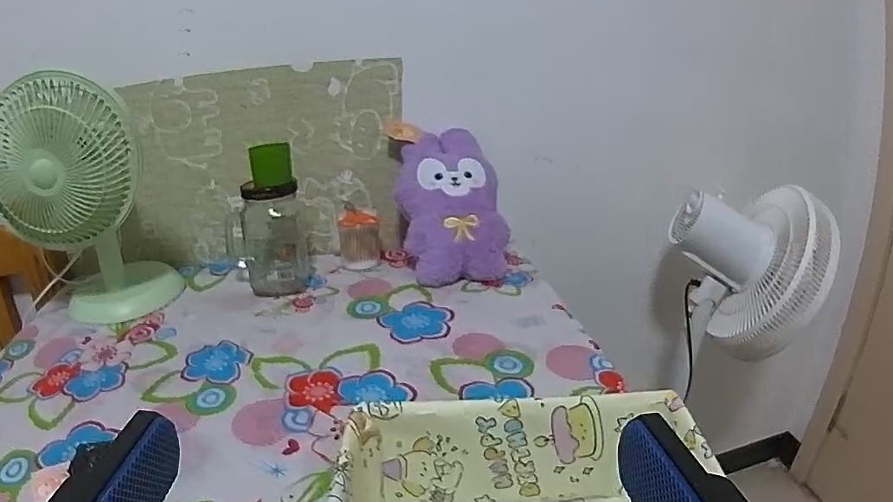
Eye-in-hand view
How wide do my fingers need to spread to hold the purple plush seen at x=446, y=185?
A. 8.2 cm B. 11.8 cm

B

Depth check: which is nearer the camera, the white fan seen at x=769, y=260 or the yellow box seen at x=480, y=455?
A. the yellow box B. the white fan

A

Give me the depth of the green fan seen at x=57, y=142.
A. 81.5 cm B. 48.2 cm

B

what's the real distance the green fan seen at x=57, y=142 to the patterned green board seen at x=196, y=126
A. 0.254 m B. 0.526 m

A

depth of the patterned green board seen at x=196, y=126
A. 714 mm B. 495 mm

A

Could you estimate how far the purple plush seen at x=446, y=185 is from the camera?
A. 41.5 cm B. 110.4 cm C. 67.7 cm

C

